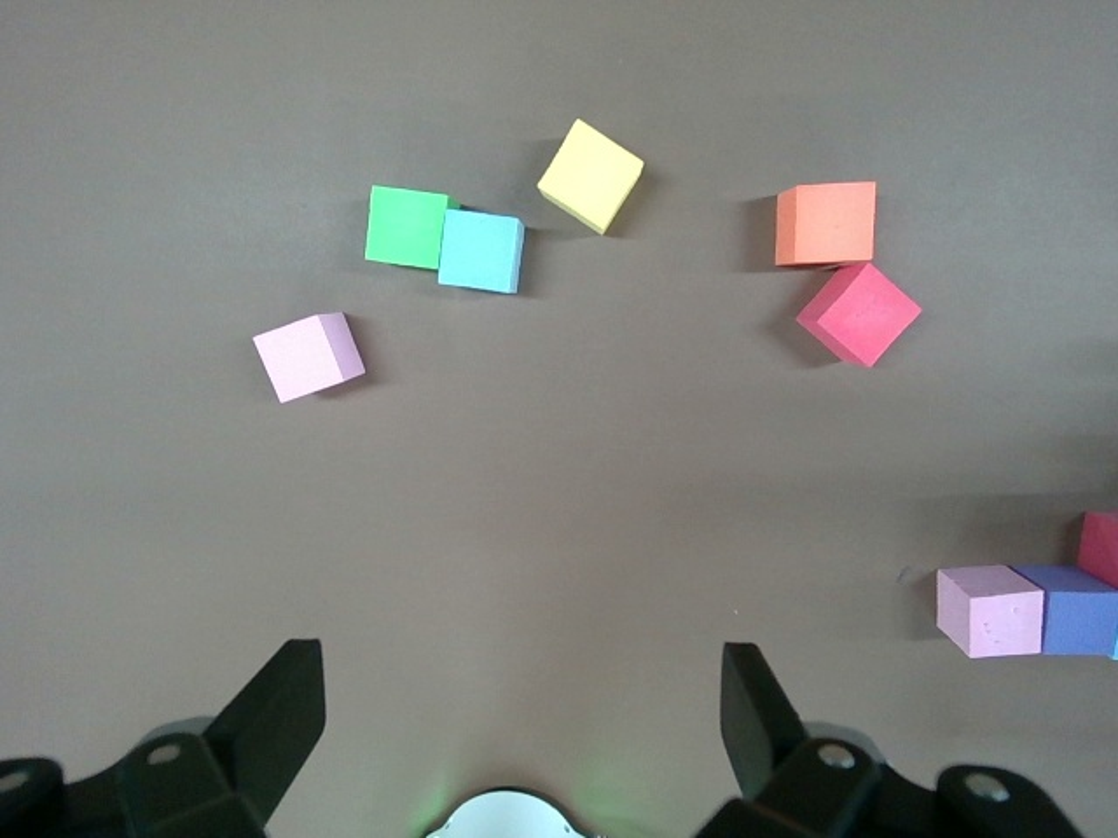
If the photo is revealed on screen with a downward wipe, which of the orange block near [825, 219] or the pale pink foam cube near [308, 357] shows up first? the orange block
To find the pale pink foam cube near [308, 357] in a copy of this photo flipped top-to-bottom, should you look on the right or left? left
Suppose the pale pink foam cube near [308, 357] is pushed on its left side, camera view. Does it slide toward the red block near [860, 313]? yes
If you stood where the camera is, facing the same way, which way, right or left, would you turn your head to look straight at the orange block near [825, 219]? right
